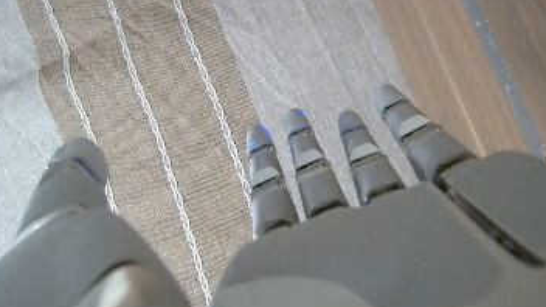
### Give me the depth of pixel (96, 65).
575 mm

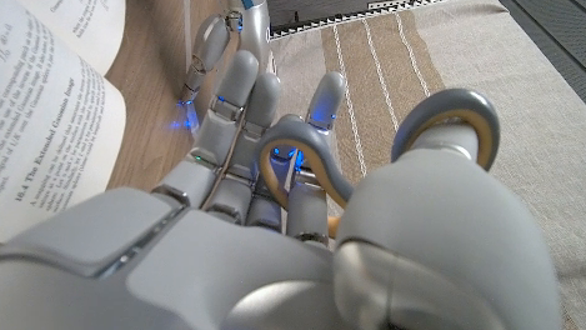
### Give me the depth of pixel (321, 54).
954 mm

